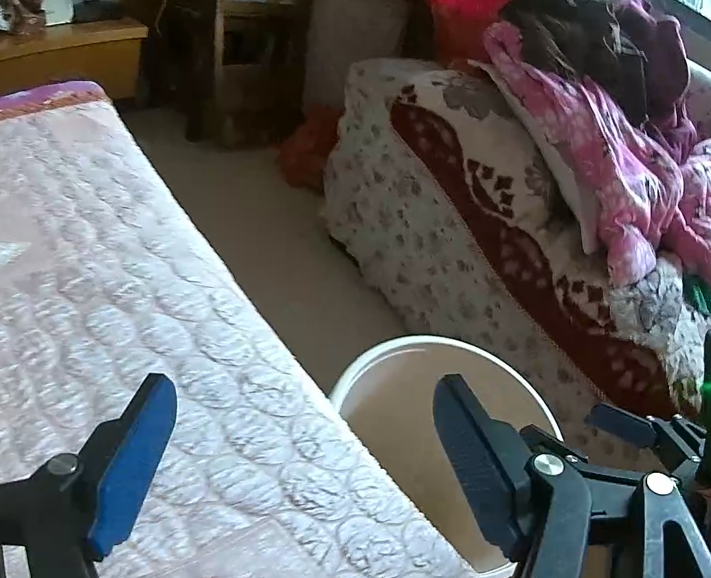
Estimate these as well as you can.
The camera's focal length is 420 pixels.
**How much distance separates the camera from the mattress at x=62, y=245 in inches? No need to be exact.**
11 in

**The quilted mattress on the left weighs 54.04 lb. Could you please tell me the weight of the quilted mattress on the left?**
54.04 lb

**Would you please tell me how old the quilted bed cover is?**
Sorry, the photo can't show that.

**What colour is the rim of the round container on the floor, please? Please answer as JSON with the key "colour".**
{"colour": "white"}

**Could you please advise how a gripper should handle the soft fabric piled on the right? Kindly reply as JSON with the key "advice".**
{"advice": "Pinch a loose fold gently, lift slowly, and check that it is not tangled with the rest of the pile."}

